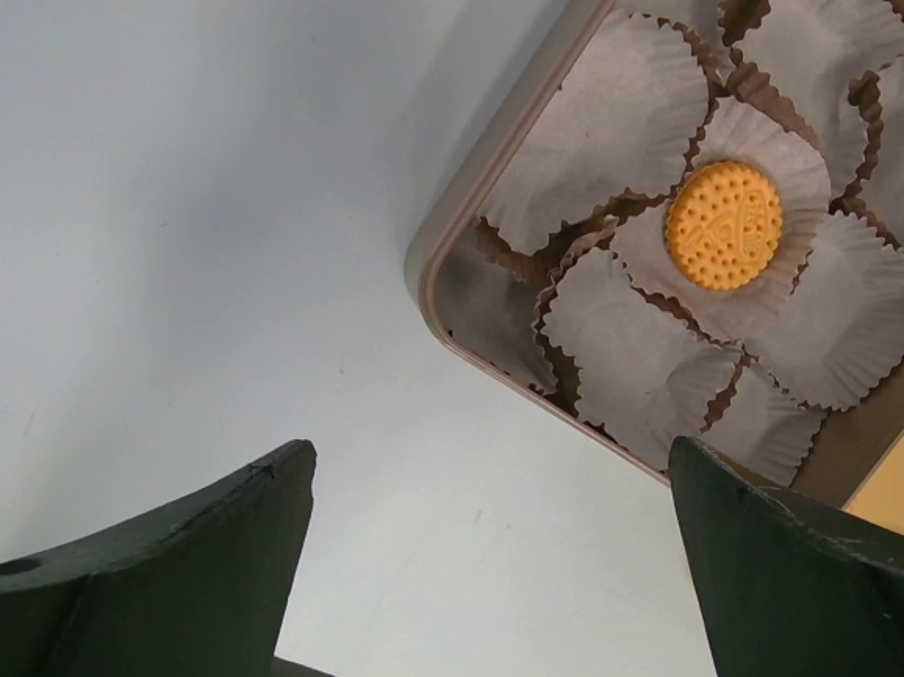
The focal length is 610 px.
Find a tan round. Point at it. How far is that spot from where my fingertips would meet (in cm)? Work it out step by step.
Where the fingertips would meet: at (490, 452), depth ≈ 14.9 cm
Tan round: at (723, 219), depth ≈ 23.5 cm
Ahead = object depth - fingertip depth = 23.5 - 14.9 = 8.6 cm
Right of the fingertips ≈ 8.9 cm
Down from the fingertips ≈ -7.9 cm
Total distance = sqrt(ahead^2 + right^2 + down^2) = sqrt(8.6^2 + 8.9^2 + (-7.9)^2) = 14.7 cm
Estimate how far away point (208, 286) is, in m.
0.21
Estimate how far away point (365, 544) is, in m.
0.26
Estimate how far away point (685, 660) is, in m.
0.32
